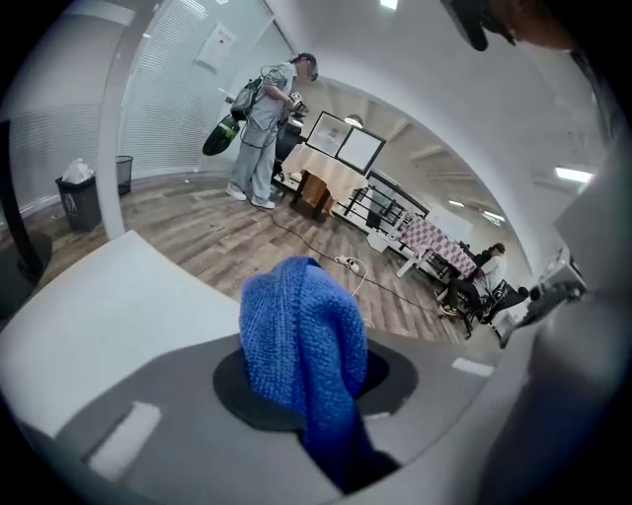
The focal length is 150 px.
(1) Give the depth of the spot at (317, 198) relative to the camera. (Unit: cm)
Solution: roughly 237.7 cm
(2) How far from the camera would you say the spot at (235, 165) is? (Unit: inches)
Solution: roughly 49.9 in
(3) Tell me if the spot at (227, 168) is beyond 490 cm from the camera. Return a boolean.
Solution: false
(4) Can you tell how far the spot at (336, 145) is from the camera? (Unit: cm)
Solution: roughly 150.6 cm
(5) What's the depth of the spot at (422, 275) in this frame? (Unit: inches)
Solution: roughly 92.6 in
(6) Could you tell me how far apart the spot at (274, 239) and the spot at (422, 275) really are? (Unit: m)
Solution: roughly 2.673 m
